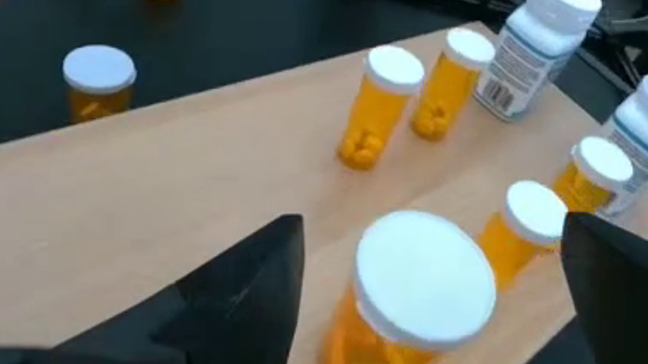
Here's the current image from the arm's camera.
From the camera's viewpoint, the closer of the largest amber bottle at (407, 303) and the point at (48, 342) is the largest amber bottle at (407, 303).
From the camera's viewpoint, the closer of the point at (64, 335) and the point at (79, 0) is the point at (64, 335).
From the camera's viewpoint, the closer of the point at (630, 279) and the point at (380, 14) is the point at (630, 279).
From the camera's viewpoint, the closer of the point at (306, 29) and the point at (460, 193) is the point at (460, 193).
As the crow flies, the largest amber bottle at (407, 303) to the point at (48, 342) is 0.122 m.
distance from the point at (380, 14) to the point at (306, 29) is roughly 0.111 m
